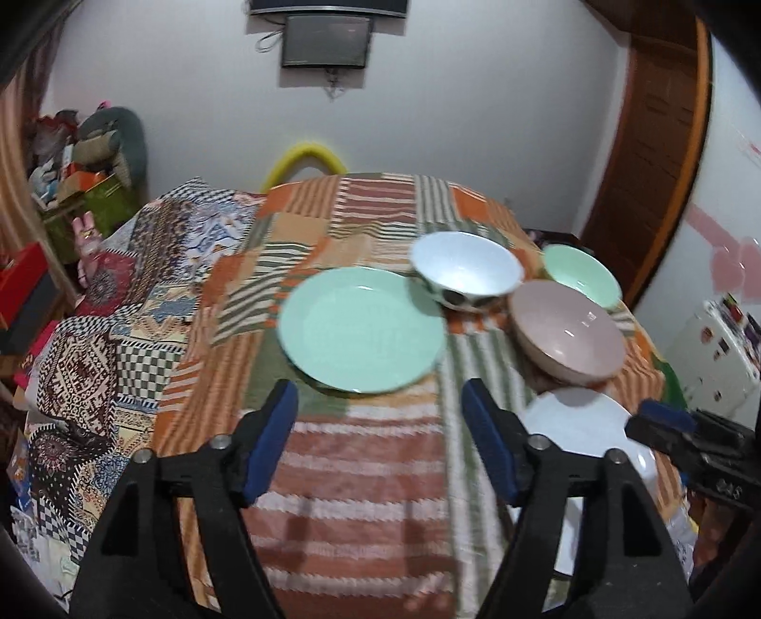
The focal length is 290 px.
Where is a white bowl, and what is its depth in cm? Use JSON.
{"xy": [466, 269], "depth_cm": 40.0}
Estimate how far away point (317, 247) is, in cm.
51.6
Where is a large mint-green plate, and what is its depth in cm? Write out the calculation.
Position in the image: (360, 329)
Opposite edges: (279, 318), (444, 342)
Size in pixels = √((444 - 279)² + (342 - 318)²) = 167 px
Actual size ≈ 18.1 cm
Depth = focal length × actual size / size in pixels = 290 × 18.1 / 167 = 31.4 cm
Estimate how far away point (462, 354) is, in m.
0.296
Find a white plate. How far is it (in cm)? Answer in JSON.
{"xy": [585, 422], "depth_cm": 23.0}
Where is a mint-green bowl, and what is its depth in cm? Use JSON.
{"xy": [571, 267], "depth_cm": 41.0}
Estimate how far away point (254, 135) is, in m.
1.156
